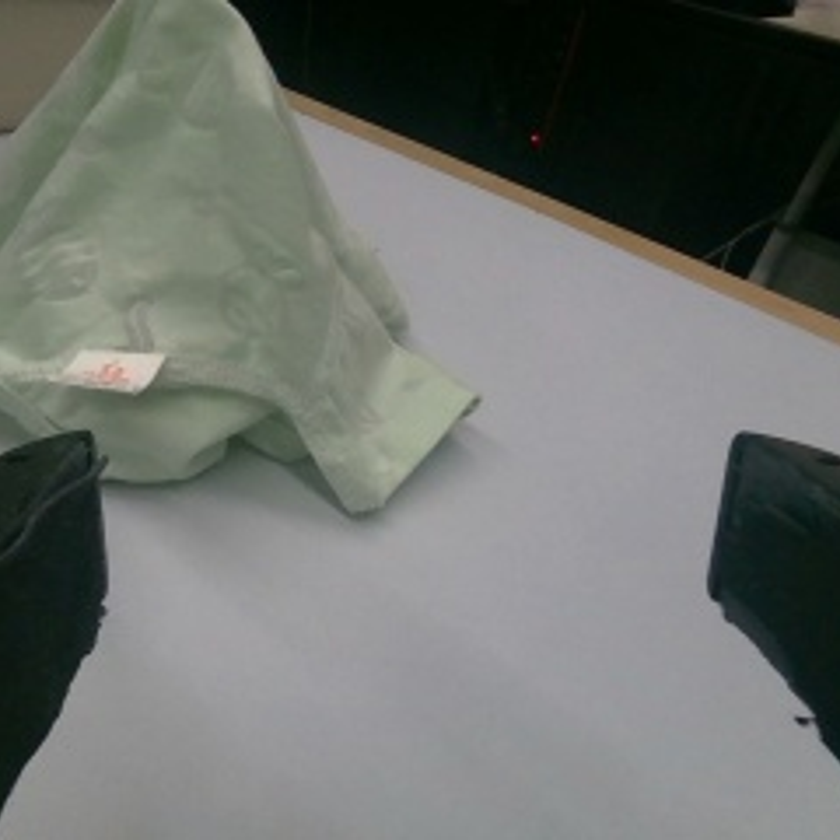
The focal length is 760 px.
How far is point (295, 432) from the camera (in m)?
0.228
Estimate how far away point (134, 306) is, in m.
0.202
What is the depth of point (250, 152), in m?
0.197
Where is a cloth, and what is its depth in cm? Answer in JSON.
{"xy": [180, 264], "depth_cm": 20.2}
